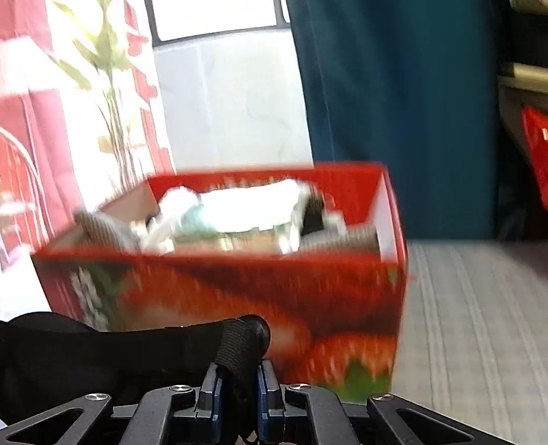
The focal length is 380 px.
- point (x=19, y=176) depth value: 61.6 centimeters.
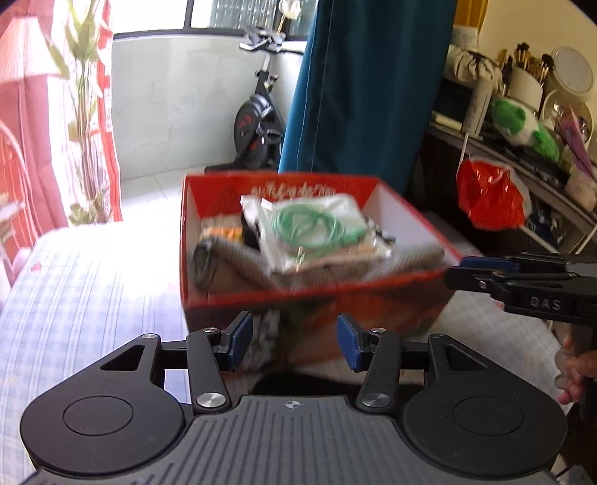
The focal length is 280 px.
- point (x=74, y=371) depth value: 22.1 centimeters.
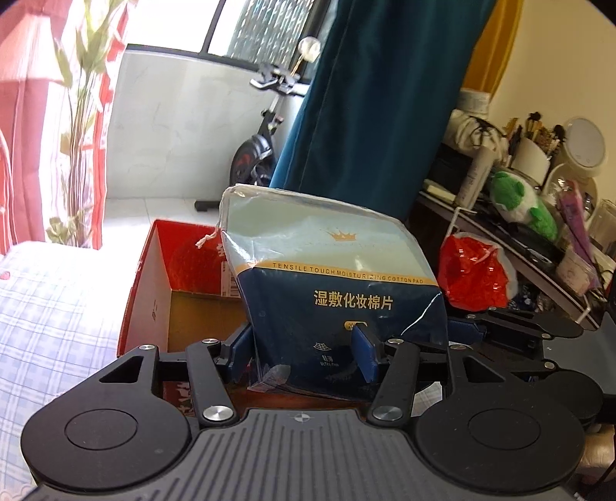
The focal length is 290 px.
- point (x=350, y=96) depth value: 38.8 centimeters.
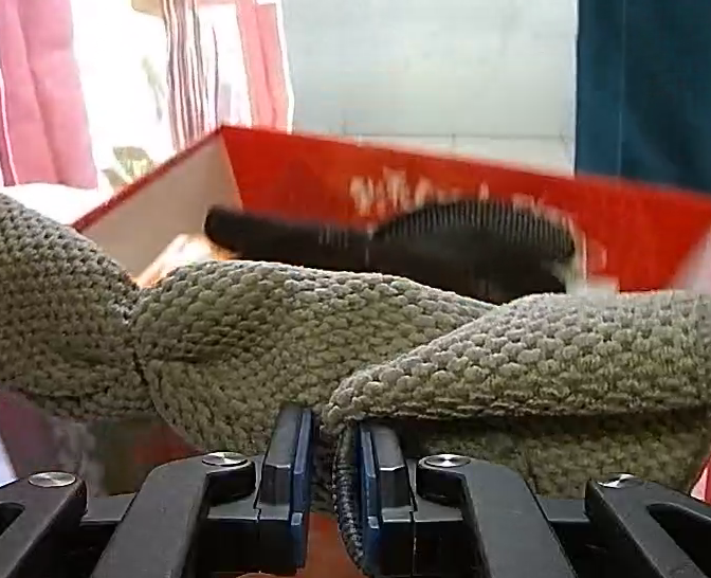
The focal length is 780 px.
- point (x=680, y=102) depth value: 47.7 centimeters.
